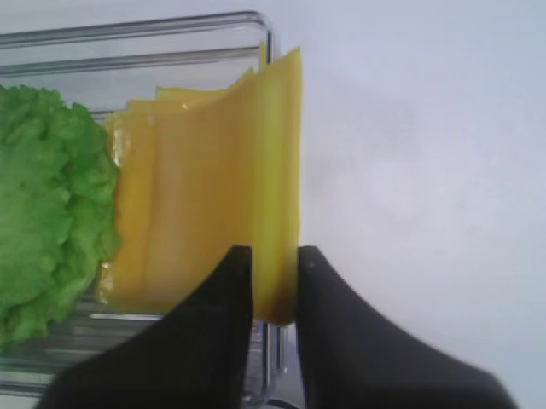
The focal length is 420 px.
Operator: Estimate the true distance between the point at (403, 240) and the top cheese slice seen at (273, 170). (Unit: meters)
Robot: 0.091 meters
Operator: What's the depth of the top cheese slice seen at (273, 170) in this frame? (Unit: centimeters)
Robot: 13.3 centimeters
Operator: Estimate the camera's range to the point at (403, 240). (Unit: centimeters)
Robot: 19.4 centimeters
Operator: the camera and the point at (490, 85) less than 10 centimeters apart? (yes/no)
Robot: no
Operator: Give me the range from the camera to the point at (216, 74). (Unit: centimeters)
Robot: 21.3 centimeters
